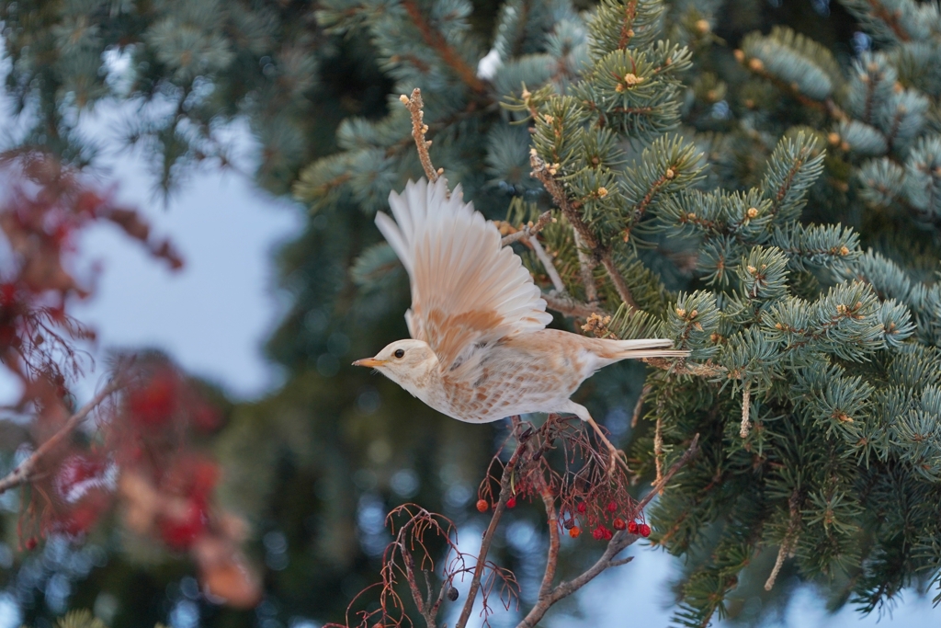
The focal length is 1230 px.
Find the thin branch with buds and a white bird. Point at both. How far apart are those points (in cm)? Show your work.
Thin branch with buds: at (581, 229), depth ≈ 87.8 cm
White bird: at (482, 319), depth ≈ 86.8 cm
Difference across the image ≈ 9.5 cm
Depth difference = 87.8 - 86.8 = 1.0 cm
Distance = sqrt(difference across the image^2 + depth difference^2) = sqrt(9.5^2 + 1.0^2) = 9.6 cm
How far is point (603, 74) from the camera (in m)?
0.888
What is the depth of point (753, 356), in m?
0.825
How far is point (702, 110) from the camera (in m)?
1.157
